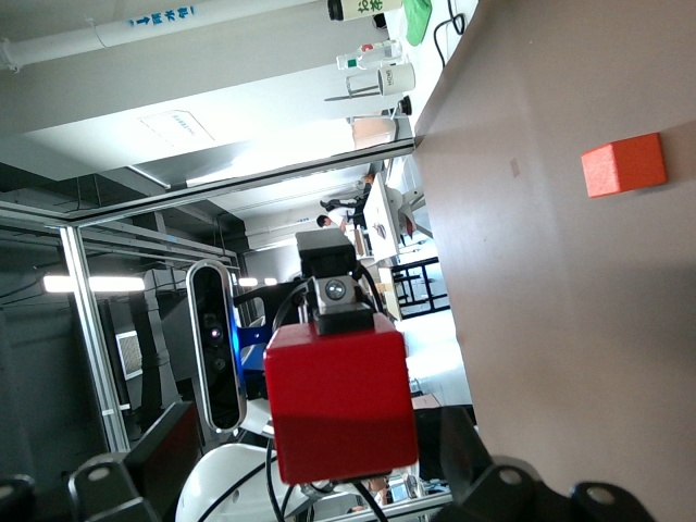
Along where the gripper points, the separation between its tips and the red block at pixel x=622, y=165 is 10.0 in.
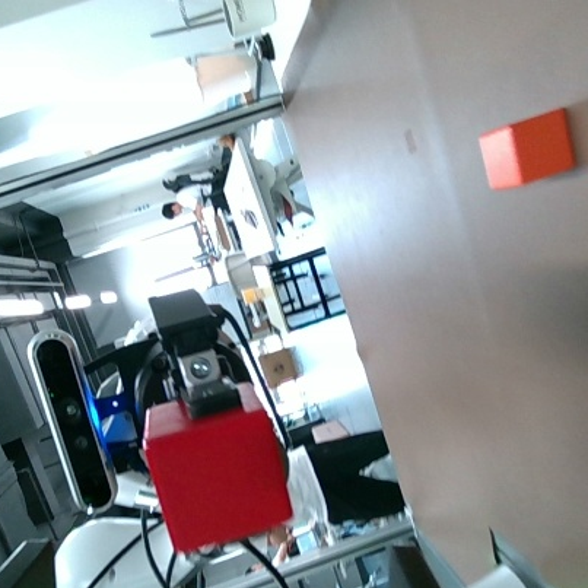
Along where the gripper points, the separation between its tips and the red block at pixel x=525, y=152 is 12.4 in.
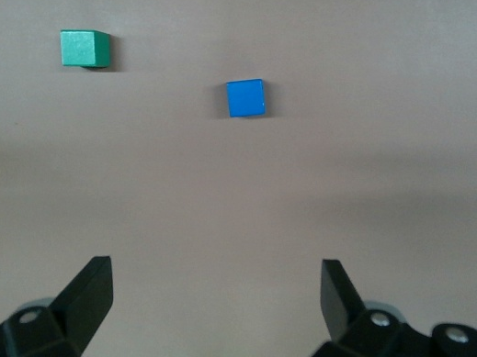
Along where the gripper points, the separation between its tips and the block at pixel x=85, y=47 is 13.9 in.
